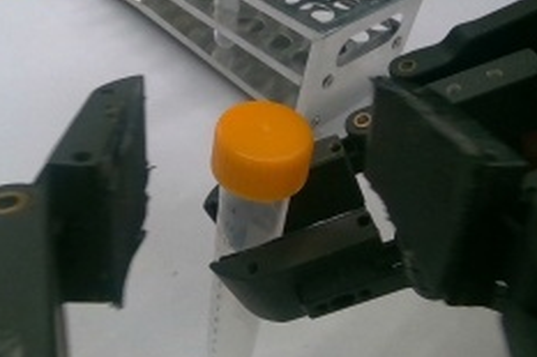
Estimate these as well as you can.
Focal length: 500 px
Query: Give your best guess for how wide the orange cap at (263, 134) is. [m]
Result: 0.020 m.
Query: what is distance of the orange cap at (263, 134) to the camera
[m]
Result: 0.106 m.
